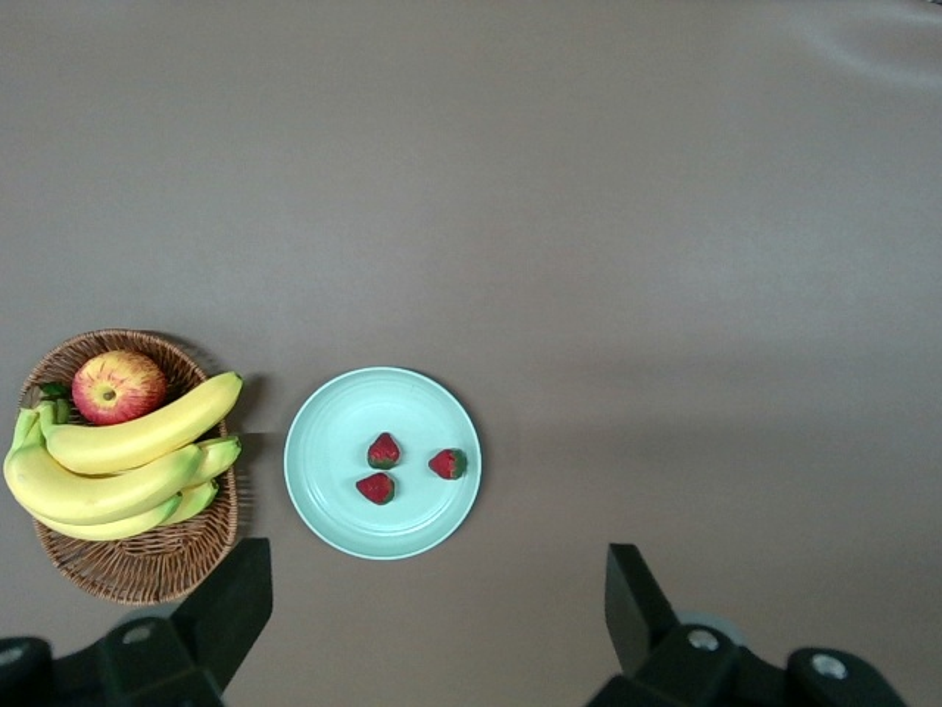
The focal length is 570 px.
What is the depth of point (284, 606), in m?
0.609
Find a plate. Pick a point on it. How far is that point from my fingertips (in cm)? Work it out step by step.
Where the fingertips would meet: at (439, 575), depth ≈ 16.4 cm
Plate: at (330, 427), depth ≈ 58.8 cm
Ahead = object depth - fingertip depth = 58.8 - 16.4 = 42.4 cm
Right of the fingertips ≈ -13.9 cm
Down from the fingertips ≈ 0.8 cm
Total distance = √(ahead² + right² + down²) = √(42.4² + (-13.9)² + 0.8²) = 44.6 cm
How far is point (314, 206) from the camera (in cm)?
57.5
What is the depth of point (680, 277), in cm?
59.0
